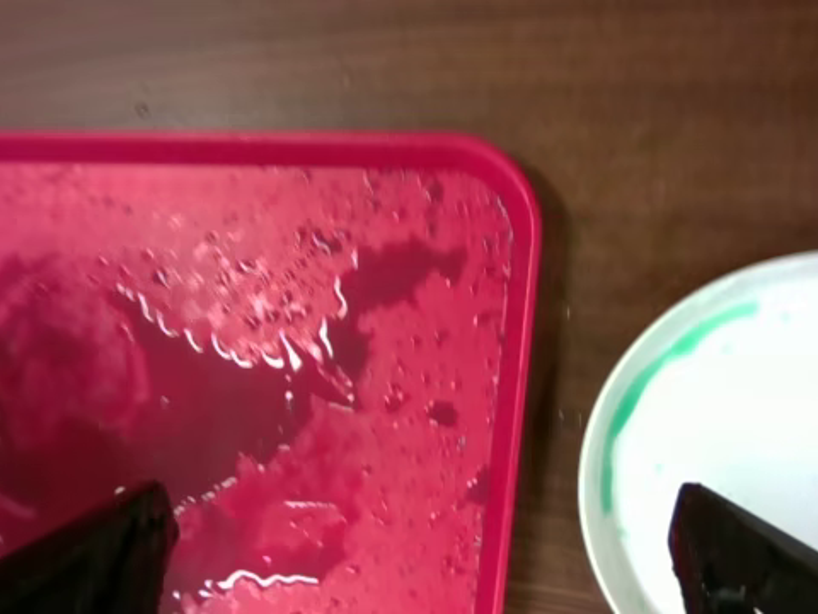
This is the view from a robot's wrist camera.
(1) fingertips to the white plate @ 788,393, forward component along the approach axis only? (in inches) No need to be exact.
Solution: About 5 in.
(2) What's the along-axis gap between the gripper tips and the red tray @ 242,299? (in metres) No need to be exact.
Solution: About 0.20 m.
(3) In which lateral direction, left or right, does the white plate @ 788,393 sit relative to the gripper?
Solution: Right.
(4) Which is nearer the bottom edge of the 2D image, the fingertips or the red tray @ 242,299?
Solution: The fingertips.
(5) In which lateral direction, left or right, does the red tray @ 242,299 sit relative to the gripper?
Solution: Left.
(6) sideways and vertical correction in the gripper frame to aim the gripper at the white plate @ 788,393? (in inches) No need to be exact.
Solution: Right 6 in, then down 2 in.
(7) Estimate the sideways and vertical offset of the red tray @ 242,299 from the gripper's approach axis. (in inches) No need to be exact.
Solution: Left 4 in, then down 2 in.
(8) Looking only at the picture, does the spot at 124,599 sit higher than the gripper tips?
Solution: No.
